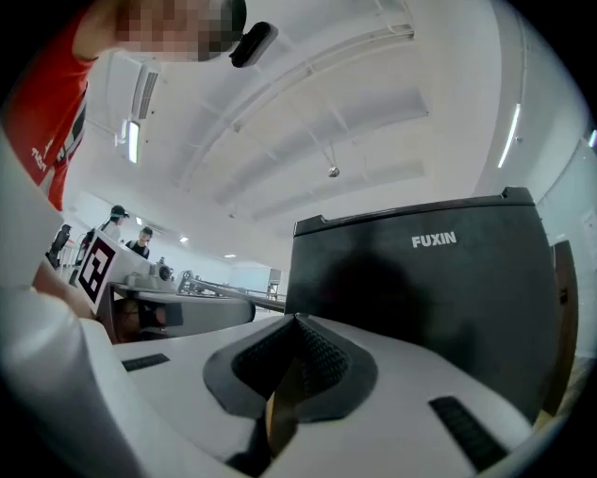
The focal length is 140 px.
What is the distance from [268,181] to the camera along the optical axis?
11.987ft

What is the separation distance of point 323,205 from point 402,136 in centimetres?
277.7

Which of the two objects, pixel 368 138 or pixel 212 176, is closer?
pixel 368 138

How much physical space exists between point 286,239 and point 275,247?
0.686m

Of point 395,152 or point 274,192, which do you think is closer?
point 395,152

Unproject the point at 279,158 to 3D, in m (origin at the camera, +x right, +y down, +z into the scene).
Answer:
(-0.414, -1.771, 2.904)

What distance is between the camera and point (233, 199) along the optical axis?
4257mm

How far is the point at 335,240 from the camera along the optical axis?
0.196 m

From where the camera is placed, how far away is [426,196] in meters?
3.118

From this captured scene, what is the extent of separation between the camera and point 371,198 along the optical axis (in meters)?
3.736

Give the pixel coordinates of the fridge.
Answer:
[429, 310]

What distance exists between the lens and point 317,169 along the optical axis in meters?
3.165

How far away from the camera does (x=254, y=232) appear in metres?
6.072

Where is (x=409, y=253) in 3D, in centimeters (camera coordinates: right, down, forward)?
(12.5, 1.6, 13.7)

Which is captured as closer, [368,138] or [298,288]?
[298,288]

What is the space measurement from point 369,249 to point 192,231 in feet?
23.958

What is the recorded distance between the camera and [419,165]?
2456 mm

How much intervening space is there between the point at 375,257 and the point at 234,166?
3835mm
